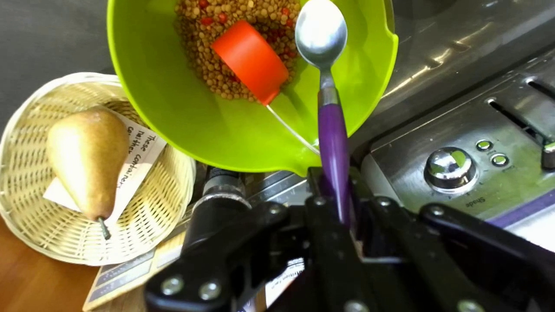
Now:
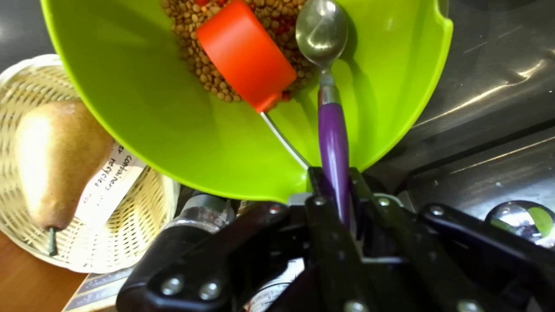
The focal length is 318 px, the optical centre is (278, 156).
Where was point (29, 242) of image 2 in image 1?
[45, 246]
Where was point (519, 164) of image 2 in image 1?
[443, 124]
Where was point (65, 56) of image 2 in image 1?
[121, 73]
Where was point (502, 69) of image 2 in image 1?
[424, 58]
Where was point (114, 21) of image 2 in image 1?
[146, 43]
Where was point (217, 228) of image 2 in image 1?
[240, 196]
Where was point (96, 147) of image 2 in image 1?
[121, 147]
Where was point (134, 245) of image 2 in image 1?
[149, 232]
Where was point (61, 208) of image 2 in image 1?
[106, 200]
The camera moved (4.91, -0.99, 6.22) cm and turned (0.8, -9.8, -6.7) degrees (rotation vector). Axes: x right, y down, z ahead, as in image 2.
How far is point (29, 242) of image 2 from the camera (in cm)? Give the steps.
Match in image 1: (45, 246)
Lens distortion: small
Corrected for the turn = (45, 246) rotated by (-0.8, 9.8, 6.7) degrees = (111, 219)
Shift in x = 111 - 29 = 82 px
Pixels from centre = 111 - 278 = -167 px
Depth = (focal length * move right - pixels from centre * move ahead) / shift = (318 * 4.91 - (-167) * 6.22) / 82 = (1561.38 - (-1038.74)) / 82 = 2600.12 / 82 = 31.7 cm
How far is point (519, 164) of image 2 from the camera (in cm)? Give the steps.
Match in image 1: (443, 124)
Lens distortion: small
Corrected for the turn = (443, 124) rotated by (-0.8, 9.8, 6.7) degrees = (522, 150)
Shift in y = 150 - 164 = -14 px
Pixels from centre = 150 - 156 = -6 px
Depth = (focal length * move down - pixels from centre * move ahead) / shift = (318 * (-0.99) - (-6) * 6.22) / (-14) = (-314.82 - (-37.32)) / (-14) = -277.5 / (-14) = 19.8 cm
